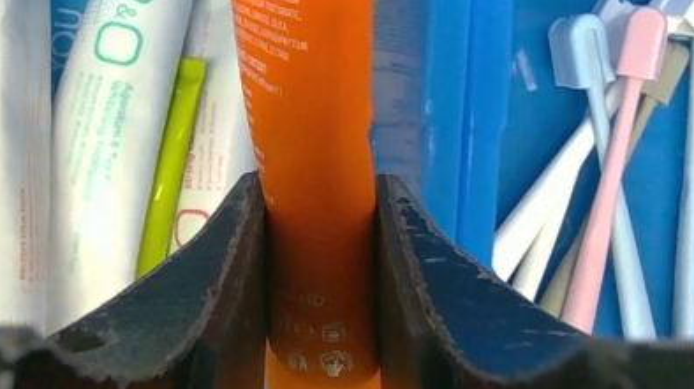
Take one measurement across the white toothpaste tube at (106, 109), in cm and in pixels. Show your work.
Real size: about 3.5 cm
Endpoints: (55, 99), (164, 121)
Size in pixels = sqrt((164 - 55)^2 + (121 - 99)^2) = 111 px
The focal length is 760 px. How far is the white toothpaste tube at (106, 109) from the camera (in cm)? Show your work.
Depth = focal length * real size / size in pixels = 760 * 3.5 / 111 = 24.0 cm
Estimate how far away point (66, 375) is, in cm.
3.9
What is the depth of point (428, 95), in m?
0.192
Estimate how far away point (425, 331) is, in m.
0.077
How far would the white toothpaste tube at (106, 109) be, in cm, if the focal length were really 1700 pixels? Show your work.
Depth = focal length * real size / size in pixels = 1700 * 3.5 / 111 = 53.6 cm
